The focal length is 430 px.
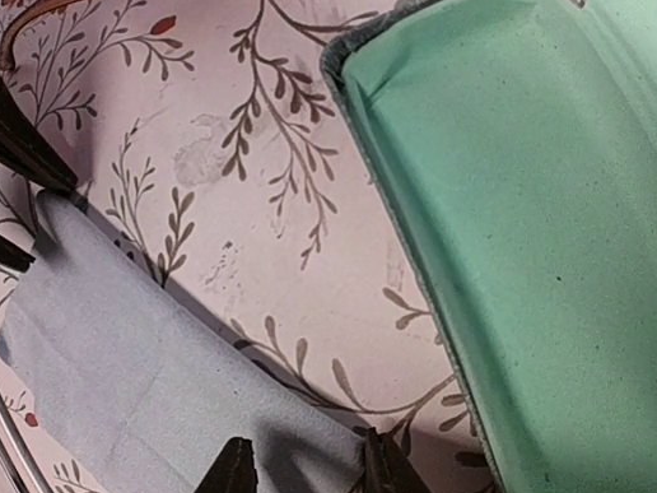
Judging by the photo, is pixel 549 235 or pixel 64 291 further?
pixel 64 291

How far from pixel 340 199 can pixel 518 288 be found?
0.049 meters

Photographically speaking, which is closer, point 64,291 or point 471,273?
point 471,273

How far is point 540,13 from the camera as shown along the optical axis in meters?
0.094

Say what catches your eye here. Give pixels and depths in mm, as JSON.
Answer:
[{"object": "cloth", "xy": [135, 375], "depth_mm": 117}]

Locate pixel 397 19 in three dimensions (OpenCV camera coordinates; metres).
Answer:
(0.018, -0.056, 0.097)

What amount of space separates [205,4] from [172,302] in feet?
0.335

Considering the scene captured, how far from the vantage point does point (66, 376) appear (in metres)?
0.124

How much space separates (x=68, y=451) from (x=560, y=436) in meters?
0.151

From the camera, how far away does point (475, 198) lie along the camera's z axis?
10.0cm

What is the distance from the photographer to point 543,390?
8.9 centimetres

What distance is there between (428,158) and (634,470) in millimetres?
95

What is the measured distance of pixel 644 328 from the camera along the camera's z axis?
0.084m

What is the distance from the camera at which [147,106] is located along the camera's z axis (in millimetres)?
131

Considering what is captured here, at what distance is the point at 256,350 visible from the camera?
0.358ft

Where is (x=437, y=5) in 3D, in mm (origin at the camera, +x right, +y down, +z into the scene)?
(28, -59, 94)

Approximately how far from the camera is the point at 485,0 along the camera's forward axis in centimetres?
9.4

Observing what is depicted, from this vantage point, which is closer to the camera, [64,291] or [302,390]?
[302,390]
